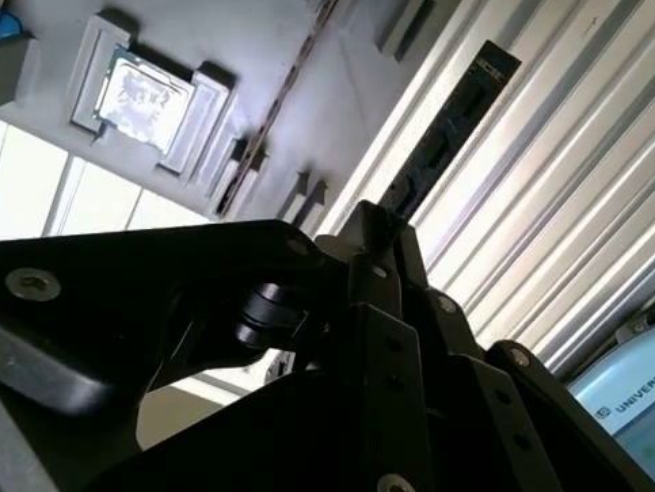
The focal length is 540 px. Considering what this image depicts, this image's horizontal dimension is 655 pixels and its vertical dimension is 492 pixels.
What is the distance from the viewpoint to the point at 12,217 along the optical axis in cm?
30.7

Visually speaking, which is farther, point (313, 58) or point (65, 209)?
point (65, 209)

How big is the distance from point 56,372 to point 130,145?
0.224m

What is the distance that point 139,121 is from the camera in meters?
0.261

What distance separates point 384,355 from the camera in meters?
0.085

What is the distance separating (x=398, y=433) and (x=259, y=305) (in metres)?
0.043

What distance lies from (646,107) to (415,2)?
13.7cm

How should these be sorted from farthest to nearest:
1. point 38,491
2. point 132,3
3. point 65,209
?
point 65,209
point 132,3
point 38,491

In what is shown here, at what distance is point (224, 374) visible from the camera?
1.198ft

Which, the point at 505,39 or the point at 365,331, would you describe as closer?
the point at 365,331

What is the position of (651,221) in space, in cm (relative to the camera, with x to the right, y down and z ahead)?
(18.8, -1.4, 29.9)

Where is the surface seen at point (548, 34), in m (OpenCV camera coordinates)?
(0.106, -0.101, 0.250)

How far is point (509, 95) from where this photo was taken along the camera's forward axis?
0.265 metres

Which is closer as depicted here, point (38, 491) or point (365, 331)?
point (38, 491)

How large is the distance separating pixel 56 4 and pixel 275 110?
0.348 feet

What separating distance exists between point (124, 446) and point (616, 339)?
34.1 centimetres

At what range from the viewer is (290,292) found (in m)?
0.104

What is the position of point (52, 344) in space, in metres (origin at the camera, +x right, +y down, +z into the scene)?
(-0.035, 0.013, 0.069)

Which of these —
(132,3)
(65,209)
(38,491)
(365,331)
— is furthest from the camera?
(65,209)

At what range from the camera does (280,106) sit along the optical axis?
0.267 m

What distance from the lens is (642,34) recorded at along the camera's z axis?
24.9 centimetres

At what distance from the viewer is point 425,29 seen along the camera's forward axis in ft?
0.776

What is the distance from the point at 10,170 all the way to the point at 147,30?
11.2cm
